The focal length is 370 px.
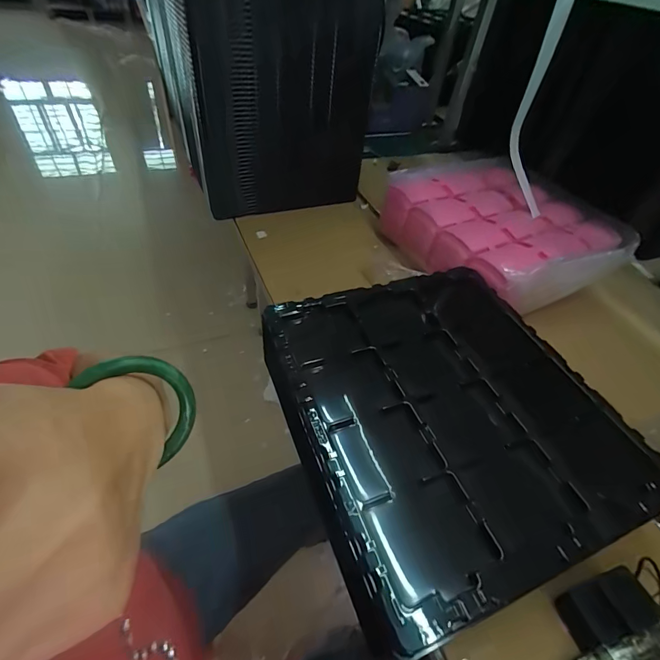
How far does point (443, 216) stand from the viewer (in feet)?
2.14

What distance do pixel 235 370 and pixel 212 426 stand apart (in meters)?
0.22

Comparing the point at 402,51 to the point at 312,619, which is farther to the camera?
the point at 402,51

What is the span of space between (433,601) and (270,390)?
1.09 meters

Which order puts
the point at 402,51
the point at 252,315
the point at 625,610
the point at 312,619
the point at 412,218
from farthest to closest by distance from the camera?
the point at 252,315, the point at 402,51, the point at 312,619, the point at 412,218, the point at 625,610

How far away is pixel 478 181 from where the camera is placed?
2.437 ft

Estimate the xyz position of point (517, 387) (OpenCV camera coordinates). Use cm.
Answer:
(22.3, 6.8, 44.3)

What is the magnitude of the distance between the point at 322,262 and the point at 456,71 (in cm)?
70.6

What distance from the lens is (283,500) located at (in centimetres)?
60.2

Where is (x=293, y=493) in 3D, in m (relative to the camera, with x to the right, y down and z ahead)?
(-0.059, 0.268, 0.609)

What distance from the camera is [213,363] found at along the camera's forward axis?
139.5 cm

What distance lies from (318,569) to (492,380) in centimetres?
65.0

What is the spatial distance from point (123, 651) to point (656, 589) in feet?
1.65

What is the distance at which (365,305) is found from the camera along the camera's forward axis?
507mm

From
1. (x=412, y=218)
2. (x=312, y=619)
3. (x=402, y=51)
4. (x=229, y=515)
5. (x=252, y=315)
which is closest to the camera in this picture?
(x=229, y=515)

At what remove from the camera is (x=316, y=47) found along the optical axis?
0.58 metres

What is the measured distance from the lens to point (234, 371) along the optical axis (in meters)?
1.37

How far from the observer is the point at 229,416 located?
1.27m

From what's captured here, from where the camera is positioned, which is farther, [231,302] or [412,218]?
[231,302]

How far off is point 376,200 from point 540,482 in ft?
2.77

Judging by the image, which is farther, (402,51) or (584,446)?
(402,51)

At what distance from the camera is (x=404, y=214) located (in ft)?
2.29

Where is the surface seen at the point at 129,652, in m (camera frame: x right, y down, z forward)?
(-0.121, 0.194, 0.224)
